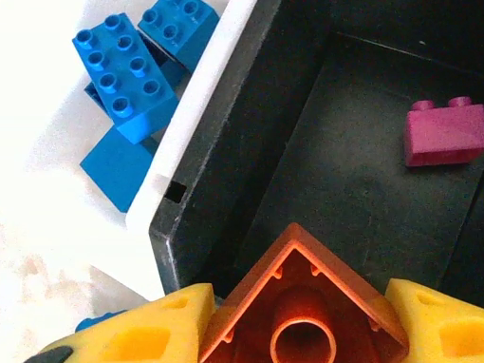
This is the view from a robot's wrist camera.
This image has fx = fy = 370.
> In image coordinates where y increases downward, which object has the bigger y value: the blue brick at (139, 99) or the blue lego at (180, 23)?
the blue brick
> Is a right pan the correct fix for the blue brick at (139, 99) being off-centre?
no
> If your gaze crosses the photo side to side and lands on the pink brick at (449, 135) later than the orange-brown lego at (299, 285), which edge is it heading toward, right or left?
right
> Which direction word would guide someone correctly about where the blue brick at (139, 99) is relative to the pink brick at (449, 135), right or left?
left
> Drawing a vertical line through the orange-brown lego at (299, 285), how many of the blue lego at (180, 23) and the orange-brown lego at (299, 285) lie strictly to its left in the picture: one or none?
one
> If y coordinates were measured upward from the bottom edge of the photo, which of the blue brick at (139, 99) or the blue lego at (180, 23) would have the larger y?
the blue lego
